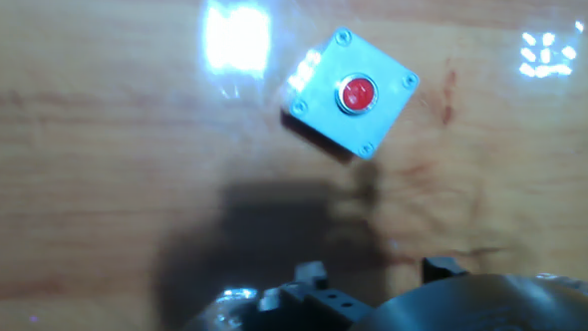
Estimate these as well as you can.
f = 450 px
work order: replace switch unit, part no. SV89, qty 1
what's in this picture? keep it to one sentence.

a small light-coloured box with a red button on top sits on a shiny wood-look surface, with part of a gripper at the bottom edge and its shadow in front.

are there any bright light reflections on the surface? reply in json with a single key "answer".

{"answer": "yes"}

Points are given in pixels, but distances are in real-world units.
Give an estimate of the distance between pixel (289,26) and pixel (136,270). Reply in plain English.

That's roughly 263 millimetres.

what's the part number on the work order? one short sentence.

the part number is SV89.

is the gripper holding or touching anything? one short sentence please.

it doesn't look like it's holding or touching anything.

